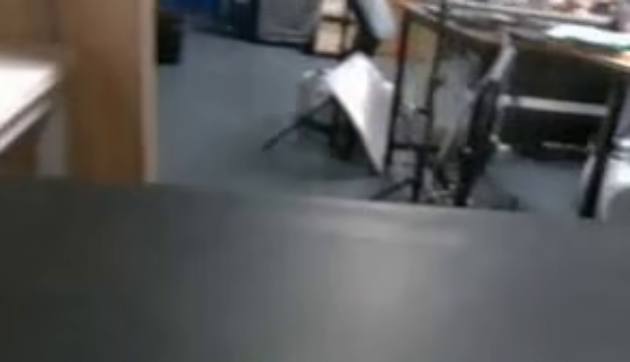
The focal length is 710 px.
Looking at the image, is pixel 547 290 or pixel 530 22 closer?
pixel 547 290

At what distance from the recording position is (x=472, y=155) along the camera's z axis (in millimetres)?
2325

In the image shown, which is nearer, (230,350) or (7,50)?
(230,350)

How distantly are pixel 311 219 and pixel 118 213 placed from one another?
5.72 inches

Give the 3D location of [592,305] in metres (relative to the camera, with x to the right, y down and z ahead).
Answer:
(0.192, 0.085, 0.468)

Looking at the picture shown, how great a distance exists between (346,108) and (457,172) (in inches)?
34.43

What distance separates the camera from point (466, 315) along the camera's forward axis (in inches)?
17.27

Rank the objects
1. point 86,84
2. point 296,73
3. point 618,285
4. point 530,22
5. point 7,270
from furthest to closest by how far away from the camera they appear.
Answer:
point 296,73 → point 530,22 → point 86,84 → point 618,285 → point 7,270

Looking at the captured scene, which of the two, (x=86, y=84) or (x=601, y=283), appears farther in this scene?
(x=86, y=84)

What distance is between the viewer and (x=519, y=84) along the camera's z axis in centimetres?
397.3

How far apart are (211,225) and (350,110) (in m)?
2.754

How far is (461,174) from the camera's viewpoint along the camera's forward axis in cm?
236.8

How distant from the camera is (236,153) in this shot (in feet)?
11.103

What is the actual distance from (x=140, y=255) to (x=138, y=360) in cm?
12.1

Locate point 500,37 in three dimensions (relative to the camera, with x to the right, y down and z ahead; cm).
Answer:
(59.1, -44.9, 225.9)

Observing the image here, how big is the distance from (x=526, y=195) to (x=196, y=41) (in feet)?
11.814

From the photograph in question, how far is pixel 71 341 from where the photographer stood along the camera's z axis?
374 mm

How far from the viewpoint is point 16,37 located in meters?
1.354

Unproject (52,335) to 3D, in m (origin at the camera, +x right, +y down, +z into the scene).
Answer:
(-0.139, 0.082, 0.377)

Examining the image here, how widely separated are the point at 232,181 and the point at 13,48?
1923 mm

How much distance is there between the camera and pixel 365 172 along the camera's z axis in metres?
3.297

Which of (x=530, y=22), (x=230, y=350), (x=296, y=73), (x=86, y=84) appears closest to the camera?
(x=230, y=350)

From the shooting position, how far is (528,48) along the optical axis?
7.046 ft
